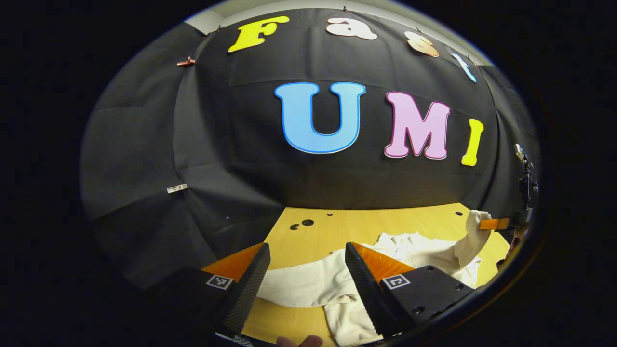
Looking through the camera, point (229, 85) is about 46.3cm away.
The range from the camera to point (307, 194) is 69.6cm.
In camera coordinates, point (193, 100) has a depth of 46.5cm.
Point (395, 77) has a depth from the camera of 41.2cm.
